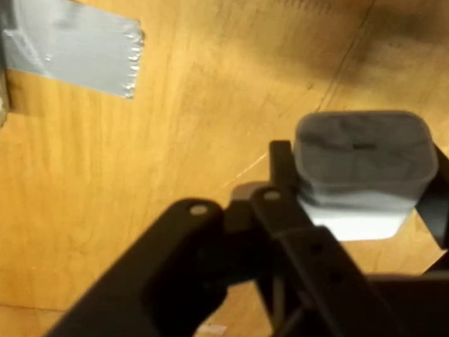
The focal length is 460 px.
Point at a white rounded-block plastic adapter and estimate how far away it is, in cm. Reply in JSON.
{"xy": [365, 153], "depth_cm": 13.8}
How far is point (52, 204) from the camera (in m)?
0.302
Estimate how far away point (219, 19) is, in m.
0.207
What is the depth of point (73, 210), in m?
0.307
